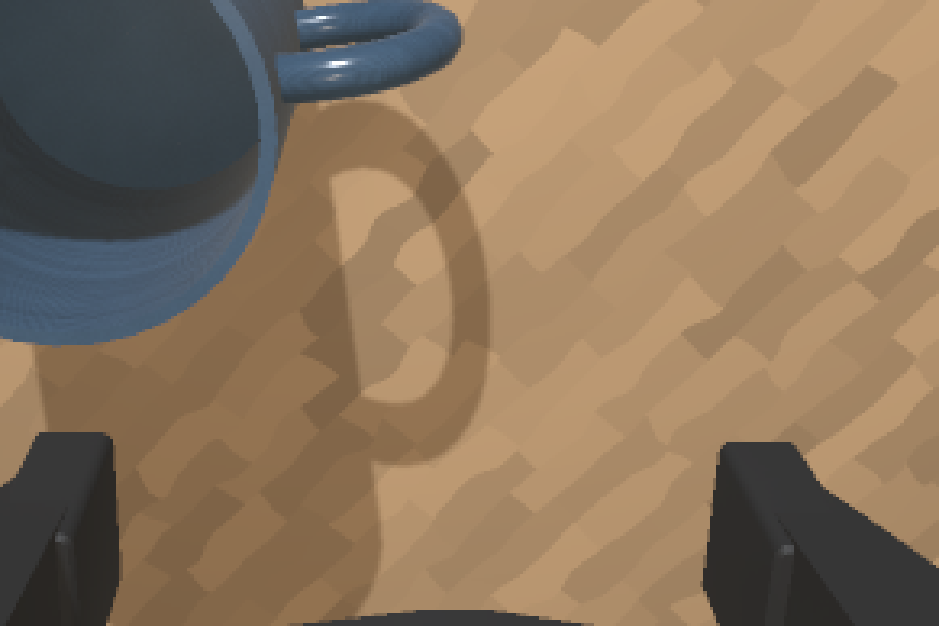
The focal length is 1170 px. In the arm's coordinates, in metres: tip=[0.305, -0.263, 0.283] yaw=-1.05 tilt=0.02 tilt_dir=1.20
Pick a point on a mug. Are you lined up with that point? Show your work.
Mug: at (82, 98)
Spot straight below the gripper: (396, 102)
Offset right in the image ≈ -0.081 m
Offset up in the image ≈ 0.000 m
Image right, in the arm's axes = (cos(yaw), sin(yaw)) = (cos(-1.05), sin(-1.05)) = (0.498, -0.867)
Image up, in the arm's axes = (-sin(yaw), cos(yaw)) = (0.867, 0.498)
Move = offset right * image right + offset up * image up = -0.081 * (0.498, -0.867) + 0.000 * (0.867, 0.498) = (-0.040, 0.070) m
New position = tip + move = (0.305, -0.263) + (-0.040, 0.070) = (0.265, -0.193) m
Length of the move = sqrt((-0.040)^2 + 0.070^2) = 0.081 m
Lined up (within 0.02 m)? 0.081 >= 0.02, so no
